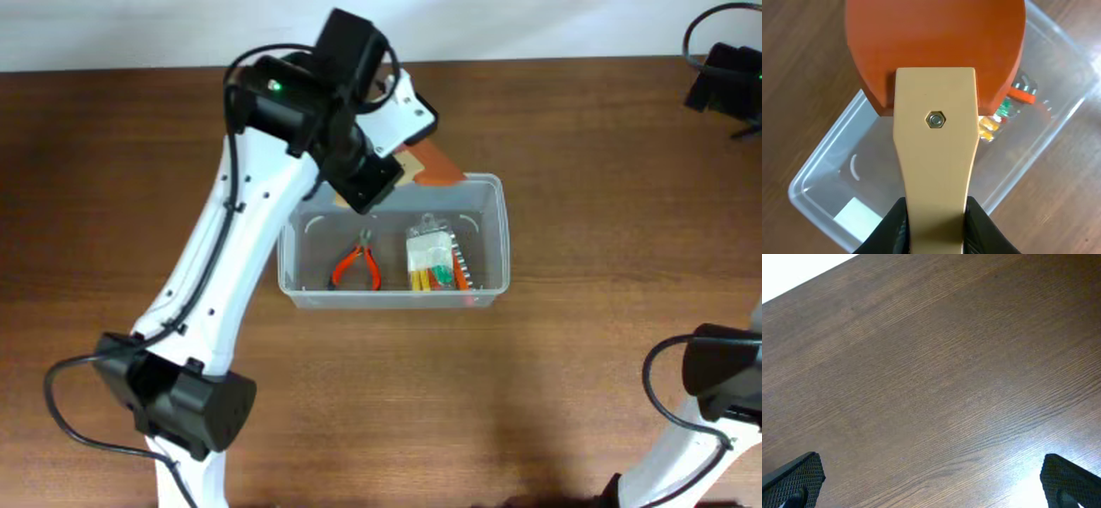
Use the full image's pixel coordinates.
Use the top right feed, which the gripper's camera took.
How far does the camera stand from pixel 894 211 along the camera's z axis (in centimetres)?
7.8

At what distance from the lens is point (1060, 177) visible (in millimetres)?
340

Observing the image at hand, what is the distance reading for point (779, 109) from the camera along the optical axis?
341mm

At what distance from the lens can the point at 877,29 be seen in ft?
0.289

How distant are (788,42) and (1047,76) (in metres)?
0.380

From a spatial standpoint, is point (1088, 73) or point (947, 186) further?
point (1088, 73)

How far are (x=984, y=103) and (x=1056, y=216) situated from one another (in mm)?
347

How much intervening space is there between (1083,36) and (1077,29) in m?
0.013

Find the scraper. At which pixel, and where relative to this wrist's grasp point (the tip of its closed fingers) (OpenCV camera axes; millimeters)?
(934,71), offset (-1, -53, -16)

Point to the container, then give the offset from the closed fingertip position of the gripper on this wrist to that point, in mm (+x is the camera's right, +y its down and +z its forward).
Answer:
(818, 190), offset (-138, 43, 184)

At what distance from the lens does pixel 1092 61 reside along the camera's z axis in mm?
329

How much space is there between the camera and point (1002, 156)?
33.9 cm

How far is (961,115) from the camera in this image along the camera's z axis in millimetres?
74

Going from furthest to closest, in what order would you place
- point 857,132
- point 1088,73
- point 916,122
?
point 857,132
point 1088,73
point 916,122

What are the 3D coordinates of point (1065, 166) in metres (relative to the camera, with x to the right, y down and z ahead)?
(0.203, 0.060, 0.339)

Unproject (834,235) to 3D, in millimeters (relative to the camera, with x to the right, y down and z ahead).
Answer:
(-103, 116, 245)

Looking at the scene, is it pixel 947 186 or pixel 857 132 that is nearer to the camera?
pixel 947 186

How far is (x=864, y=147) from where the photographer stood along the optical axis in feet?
1.121

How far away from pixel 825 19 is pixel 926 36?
0.312 metres
